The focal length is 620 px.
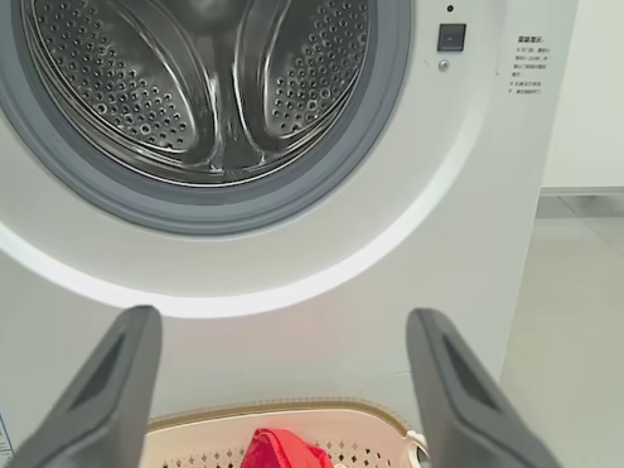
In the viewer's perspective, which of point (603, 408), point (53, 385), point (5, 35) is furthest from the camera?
point (603, 408)

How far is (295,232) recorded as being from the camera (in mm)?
558

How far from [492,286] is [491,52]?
219 millimetres

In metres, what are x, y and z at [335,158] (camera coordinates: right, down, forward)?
(0.021, -0.064, 0.538)

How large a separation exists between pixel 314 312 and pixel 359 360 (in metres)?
0.076

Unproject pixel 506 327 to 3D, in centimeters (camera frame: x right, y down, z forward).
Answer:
(19.6, 9.5, 62.4)

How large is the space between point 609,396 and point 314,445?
47.7cm

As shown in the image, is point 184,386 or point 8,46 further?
point 184,386

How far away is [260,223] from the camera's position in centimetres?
54.8

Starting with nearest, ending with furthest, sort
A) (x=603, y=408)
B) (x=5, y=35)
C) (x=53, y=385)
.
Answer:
(x=5, y=35) < (x=53, y=385) < (x=603, y=408)

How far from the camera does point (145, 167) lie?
1.785ft

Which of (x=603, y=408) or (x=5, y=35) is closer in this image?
(x=5, y=35)

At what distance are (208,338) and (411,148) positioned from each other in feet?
0.833

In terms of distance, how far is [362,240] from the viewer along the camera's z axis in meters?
0.571

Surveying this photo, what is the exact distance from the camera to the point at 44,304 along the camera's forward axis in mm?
555

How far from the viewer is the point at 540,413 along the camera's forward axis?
781mm

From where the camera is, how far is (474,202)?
55.5cm

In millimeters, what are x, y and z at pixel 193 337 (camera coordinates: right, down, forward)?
(-110, 98, 575)

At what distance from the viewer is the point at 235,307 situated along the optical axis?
0.561 m

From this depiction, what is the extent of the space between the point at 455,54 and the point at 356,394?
0.337 m

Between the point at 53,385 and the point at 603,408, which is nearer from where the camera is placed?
the point at 53,385

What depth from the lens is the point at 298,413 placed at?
0.566 metres

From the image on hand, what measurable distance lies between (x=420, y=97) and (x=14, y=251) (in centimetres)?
36.6
